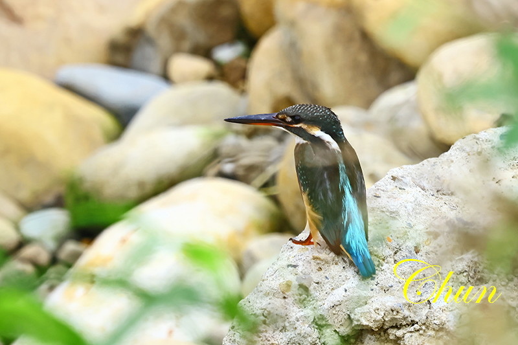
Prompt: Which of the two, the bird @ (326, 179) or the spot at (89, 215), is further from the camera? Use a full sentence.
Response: Ranking the bird @ (326, 179) and the spot at (89, 215) by depth, the farther comes out as the bird @ (326, 179).

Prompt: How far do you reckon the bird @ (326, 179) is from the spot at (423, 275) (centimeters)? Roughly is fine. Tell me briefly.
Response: Straight-line distance, the bird @ (326, 179) to the spot at (423, 275): 9 cm.

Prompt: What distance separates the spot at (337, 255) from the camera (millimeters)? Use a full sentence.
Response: The depth of the spot at (337, 255) is 651 mm.

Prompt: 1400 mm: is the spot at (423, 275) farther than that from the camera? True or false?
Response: false

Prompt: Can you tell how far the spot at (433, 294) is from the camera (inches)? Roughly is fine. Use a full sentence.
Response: The camera is separated from the spot at (433, 294) by 25 in.

